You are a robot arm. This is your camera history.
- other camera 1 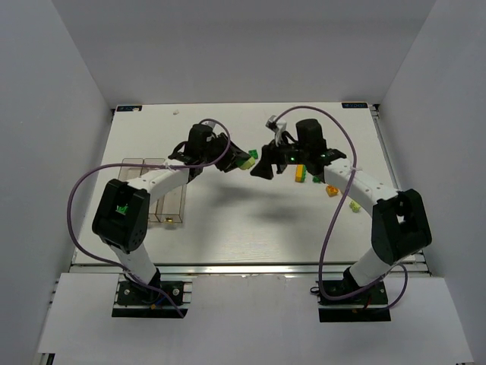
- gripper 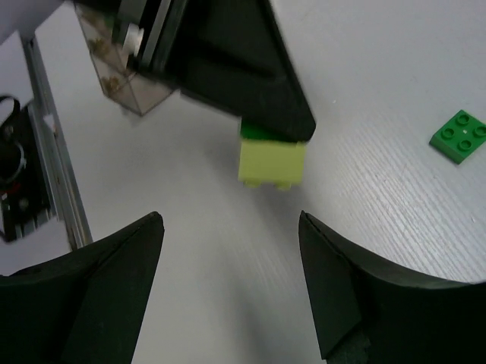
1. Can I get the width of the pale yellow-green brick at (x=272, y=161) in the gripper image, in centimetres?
2.1
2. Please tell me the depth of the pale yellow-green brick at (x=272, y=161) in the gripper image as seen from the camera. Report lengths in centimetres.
14.9
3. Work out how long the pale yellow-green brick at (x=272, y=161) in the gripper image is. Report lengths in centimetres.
3.1
